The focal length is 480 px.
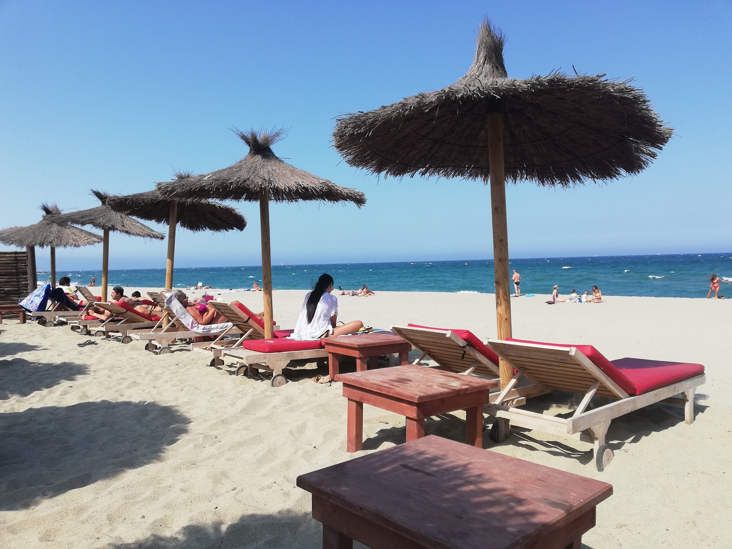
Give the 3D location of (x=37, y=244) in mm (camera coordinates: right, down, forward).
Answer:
(-9566, -860, 13969)

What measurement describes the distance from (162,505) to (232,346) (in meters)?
3.99

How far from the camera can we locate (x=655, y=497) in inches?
106

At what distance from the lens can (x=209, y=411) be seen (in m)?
4.34

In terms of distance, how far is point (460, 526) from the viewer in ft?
4.61

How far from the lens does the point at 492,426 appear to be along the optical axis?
11.9 ft

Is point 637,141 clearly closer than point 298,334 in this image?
Yes

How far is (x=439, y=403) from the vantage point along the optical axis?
3.08m

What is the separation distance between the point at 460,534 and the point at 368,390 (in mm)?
1990

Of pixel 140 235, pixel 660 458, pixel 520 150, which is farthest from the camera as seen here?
pixel 140 235

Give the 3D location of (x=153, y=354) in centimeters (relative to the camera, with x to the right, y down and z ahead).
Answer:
(-313, 118, 708)

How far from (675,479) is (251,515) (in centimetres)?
249

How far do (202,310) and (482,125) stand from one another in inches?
204

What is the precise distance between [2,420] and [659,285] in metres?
34.7

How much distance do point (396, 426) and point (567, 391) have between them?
144 centimetres

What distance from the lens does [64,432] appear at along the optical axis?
3789 millimetres

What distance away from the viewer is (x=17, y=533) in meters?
2.35

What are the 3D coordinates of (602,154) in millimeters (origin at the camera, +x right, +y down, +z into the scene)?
(2209, -1116, 4473)

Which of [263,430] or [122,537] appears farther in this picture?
[263,430]

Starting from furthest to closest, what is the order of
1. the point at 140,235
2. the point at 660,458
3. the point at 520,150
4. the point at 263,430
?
the point at 140,235, the point at 520,150, the point at 263,430, the point at 660,458

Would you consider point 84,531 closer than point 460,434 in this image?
Yes

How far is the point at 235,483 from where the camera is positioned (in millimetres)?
2873

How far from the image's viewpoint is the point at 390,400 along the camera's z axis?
3.20 metres
